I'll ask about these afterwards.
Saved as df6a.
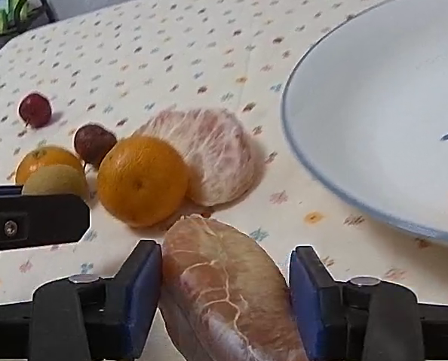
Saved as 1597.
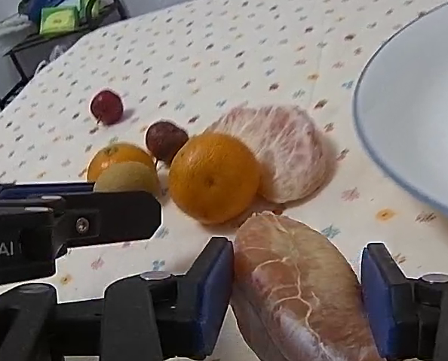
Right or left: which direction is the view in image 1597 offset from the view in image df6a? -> left
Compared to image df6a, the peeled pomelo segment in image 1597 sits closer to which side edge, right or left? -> right
